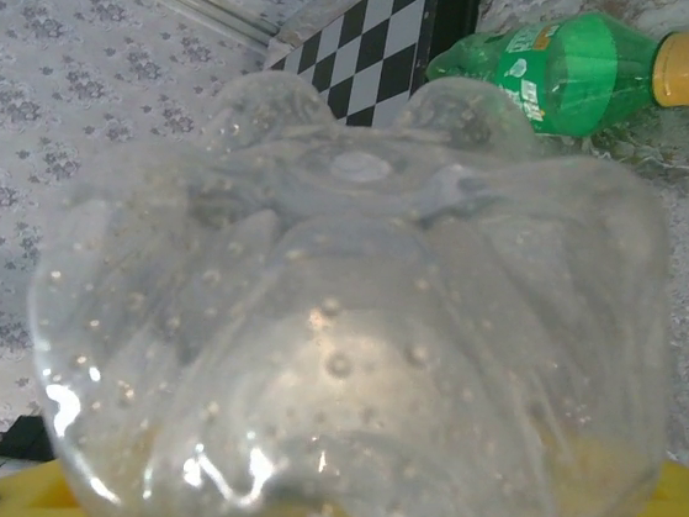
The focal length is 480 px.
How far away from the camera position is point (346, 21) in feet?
1.513

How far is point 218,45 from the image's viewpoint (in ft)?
2.482

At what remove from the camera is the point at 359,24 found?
44.0 centimetres

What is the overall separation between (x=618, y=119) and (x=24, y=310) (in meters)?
0.688

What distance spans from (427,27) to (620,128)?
0.164m

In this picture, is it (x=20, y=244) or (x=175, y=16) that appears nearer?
(x=20, y=244)

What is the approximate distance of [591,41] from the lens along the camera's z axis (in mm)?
228

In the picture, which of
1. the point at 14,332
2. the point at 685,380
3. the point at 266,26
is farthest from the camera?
the point at 266,26

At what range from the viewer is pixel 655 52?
8.23 inches

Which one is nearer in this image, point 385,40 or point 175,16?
point 385,40

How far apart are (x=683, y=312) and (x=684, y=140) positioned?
0.280ft

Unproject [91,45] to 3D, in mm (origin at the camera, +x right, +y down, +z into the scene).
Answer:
(-348, -294, 655)

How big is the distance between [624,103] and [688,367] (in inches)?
4.93

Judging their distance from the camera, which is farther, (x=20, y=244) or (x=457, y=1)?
(x=20, y=244)

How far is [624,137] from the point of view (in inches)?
10.22

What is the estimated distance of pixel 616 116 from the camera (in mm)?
236

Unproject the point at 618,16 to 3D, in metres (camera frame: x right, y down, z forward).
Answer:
(0.160, -0.141, 0.278)

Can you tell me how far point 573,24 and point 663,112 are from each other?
0.217 feet

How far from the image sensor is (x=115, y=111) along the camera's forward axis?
2.217ft

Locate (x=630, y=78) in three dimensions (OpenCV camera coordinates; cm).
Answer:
(13.2, -8.3, 22.0)

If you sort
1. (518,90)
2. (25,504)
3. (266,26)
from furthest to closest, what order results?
1. (266,26)
2. (518,90)
3. (25,504)

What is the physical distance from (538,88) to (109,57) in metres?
0.634

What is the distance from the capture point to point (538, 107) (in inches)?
9.72
